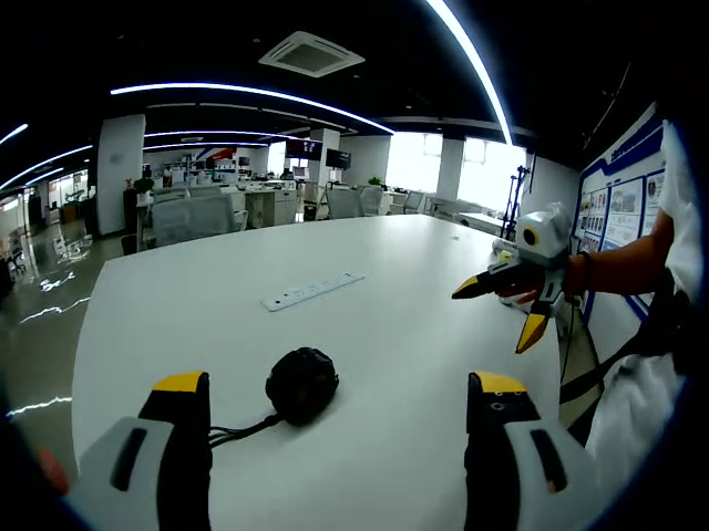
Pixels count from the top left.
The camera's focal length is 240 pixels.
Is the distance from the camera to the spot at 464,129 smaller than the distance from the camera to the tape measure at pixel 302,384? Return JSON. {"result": false}
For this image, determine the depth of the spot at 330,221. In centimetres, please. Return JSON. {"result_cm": 128.1}
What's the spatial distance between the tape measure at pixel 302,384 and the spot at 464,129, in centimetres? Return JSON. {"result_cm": 657.8}
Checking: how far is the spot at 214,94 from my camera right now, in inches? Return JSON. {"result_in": 124.2}
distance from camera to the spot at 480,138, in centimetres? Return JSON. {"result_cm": 451.0}
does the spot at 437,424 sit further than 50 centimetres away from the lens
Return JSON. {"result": false}
